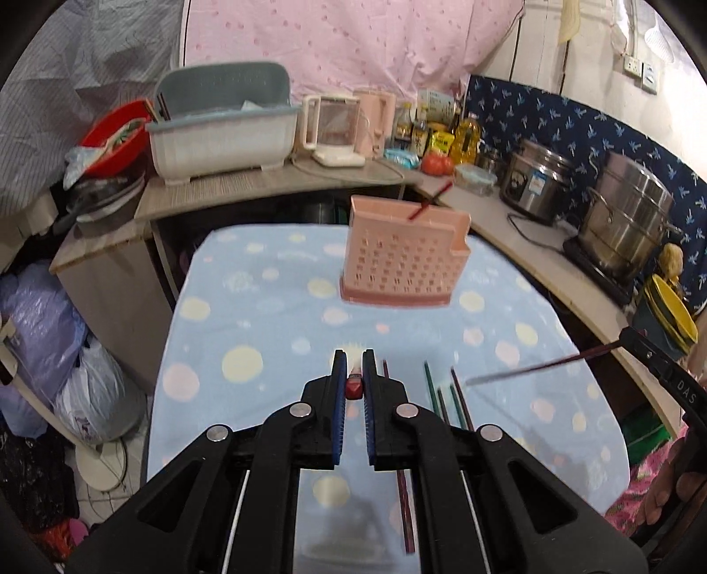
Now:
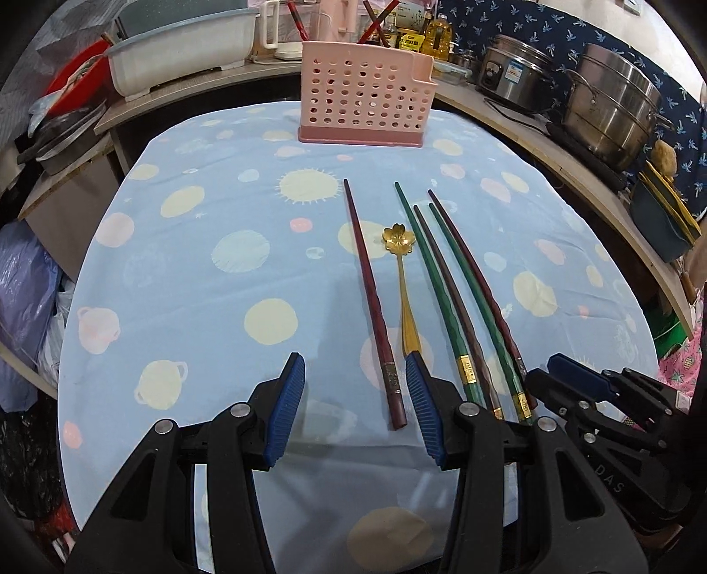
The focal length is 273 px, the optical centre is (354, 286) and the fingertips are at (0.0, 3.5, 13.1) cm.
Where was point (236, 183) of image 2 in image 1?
[290, 353]
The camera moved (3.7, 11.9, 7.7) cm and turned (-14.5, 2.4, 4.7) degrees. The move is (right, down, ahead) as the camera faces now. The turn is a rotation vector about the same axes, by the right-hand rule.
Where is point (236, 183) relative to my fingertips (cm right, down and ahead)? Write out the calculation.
Same point in image 1: (290, 353)
Lens distortion: too large to triangulate
Depth ~ 26.1 cm
Right of the camera ~ -12.8 cm
Down from the camera ~ -11.3 cm
From the fingertips = (right, down, depth) - fingertips = (-12.8, -11.3, 26.1) - (0.0, 3.5, 13.1) = (-12.8, -14.8, 13.0) cm
Between the fingers? no
